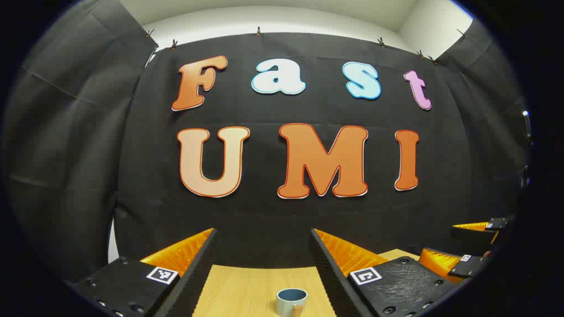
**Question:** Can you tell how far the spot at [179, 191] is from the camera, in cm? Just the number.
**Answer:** 82.8

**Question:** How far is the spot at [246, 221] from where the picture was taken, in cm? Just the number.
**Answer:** 84.0

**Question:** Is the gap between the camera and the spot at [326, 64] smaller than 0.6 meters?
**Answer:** no

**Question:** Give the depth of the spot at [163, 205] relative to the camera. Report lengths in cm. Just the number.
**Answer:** 80.7

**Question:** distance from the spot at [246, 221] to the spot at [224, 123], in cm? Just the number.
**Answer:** 59.2

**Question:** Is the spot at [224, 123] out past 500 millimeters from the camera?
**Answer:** yes

